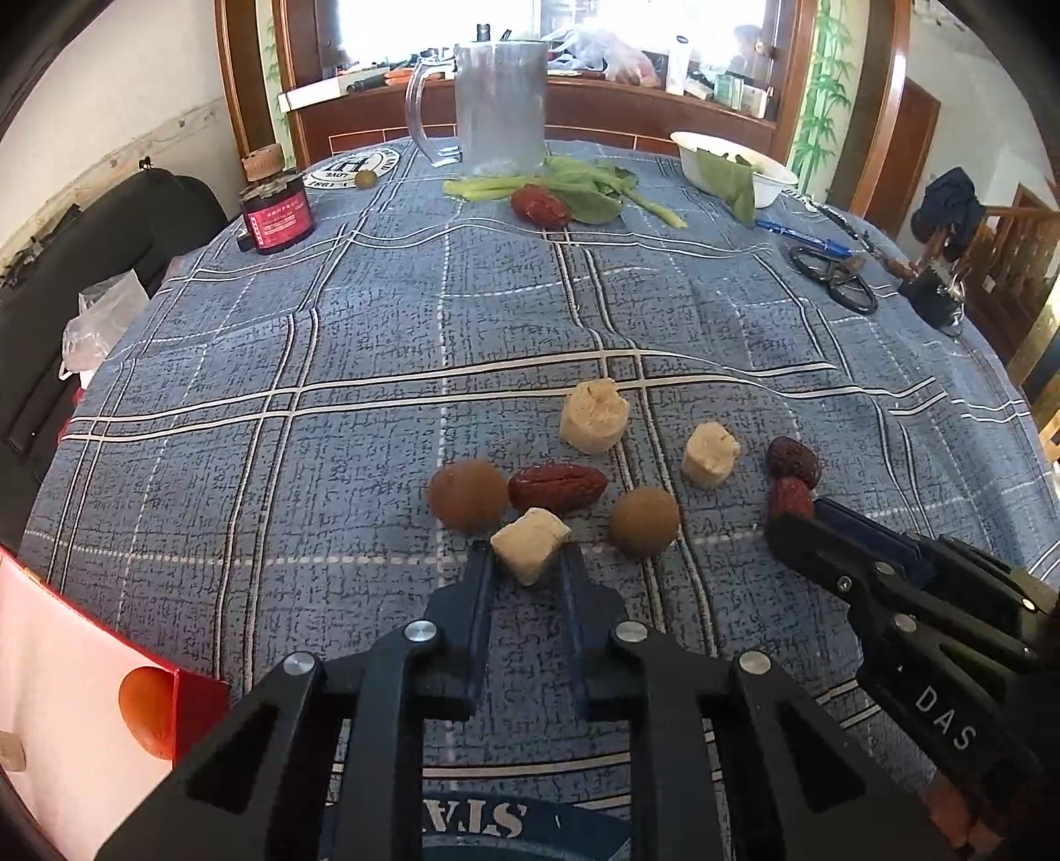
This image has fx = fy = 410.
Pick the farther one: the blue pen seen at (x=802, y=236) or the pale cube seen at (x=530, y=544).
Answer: the blue pen
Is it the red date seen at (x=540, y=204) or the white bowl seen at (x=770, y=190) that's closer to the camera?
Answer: the red date
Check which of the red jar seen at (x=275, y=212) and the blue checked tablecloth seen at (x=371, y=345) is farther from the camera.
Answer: the red jar
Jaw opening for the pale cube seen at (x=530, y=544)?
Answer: around 0.8 inches
